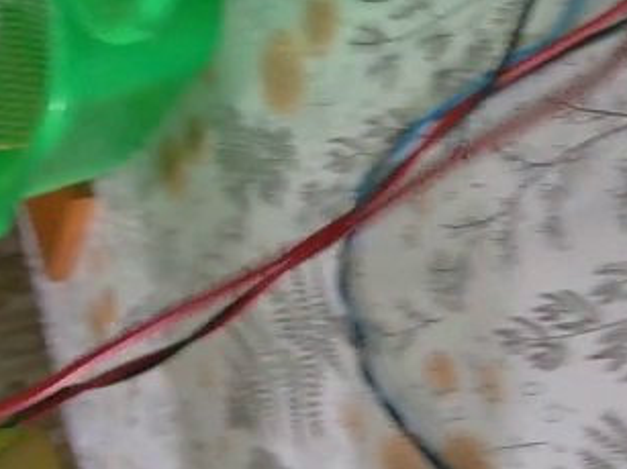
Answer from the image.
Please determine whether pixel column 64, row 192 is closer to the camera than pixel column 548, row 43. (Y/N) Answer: N.
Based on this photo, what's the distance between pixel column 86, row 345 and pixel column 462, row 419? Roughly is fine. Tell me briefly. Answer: The distance is about 0.46 m.
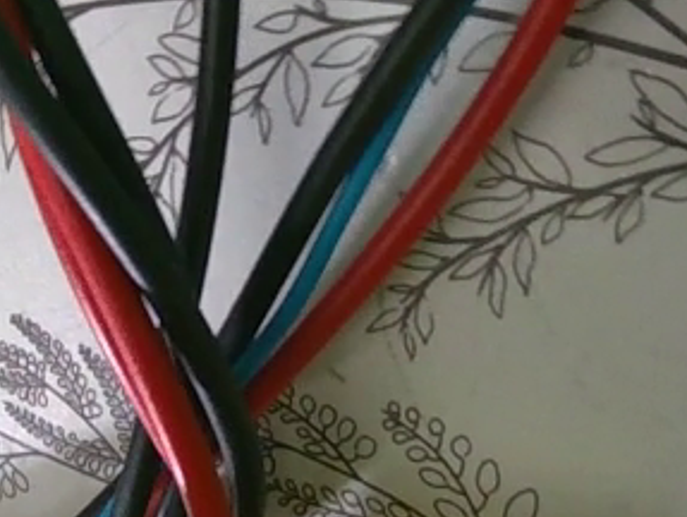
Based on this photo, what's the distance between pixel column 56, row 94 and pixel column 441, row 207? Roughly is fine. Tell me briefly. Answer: The distance is about 0.04 m.
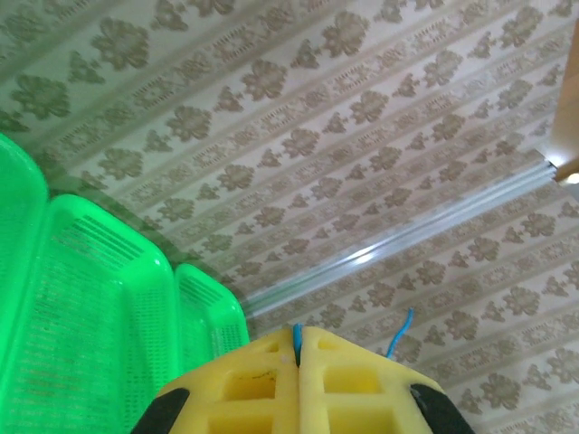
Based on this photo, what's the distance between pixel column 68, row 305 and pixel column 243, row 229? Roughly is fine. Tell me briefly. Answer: The distance is about 0.35 m.
